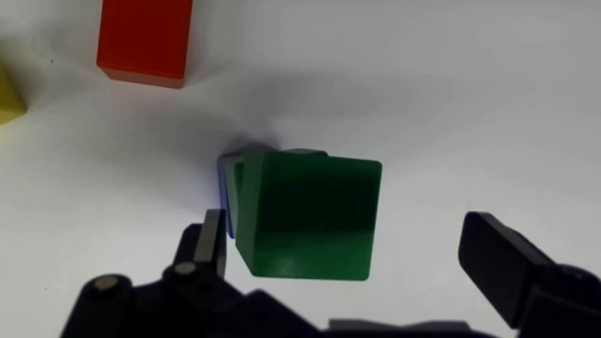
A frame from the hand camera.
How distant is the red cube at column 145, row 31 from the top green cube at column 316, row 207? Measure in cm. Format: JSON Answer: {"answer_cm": 15.3}
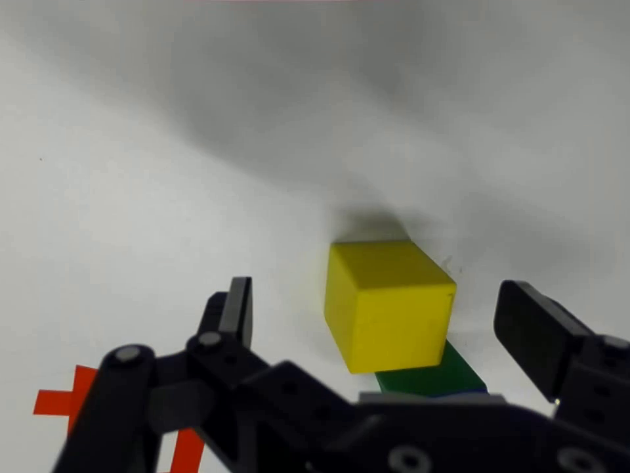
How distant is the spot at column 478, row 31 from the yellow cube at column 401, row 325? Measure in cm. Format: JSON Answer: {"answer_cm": 14.7}
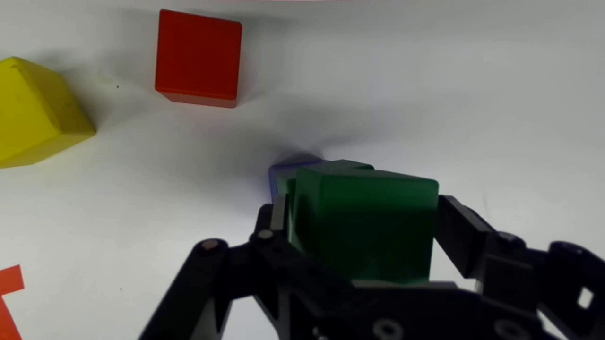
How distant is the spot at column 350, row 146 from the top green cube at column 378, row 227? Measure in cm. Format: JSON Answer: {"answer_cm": 15.4}
